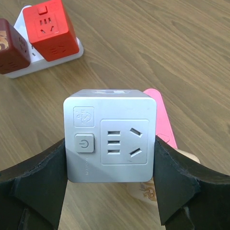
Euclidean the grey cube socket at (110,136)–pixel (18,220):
6.5 centimetres
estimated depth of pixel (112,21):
37.2 centimetres
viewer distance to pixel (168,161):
9.5 centimetres
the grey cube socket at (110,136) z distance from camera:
12.0 centimetres
